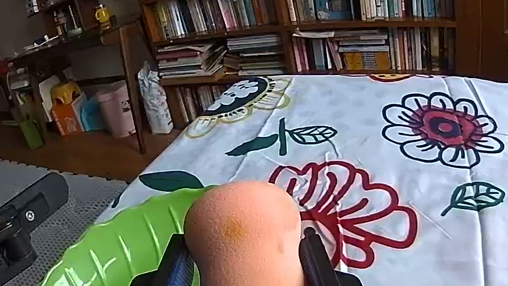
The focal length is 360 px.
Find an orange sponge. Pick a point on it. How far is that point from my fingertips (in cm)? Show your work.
Where the fingertips would meet: pixel (251, 249), depth: about 12.9 cm
Orange sponge: pixel (241, 228), depth: about 10.1 cm
Forward = object depth - fingertip depth = 10.1 - 12.9 = -2.8 cm
Right of the fingertips: about -0.3 cm
Down from the fingertips: about -1.4 cm
Distance = sqrt(forward^2 + right^2 + down^2) = sqrt((-2.8)^2 + (-0.3)^2 + (-1.4)^2) = 3.1 cm
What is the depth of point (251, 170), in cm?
38.9
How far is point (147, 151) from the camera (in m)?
2.04
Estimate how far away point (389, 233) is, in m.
0.28
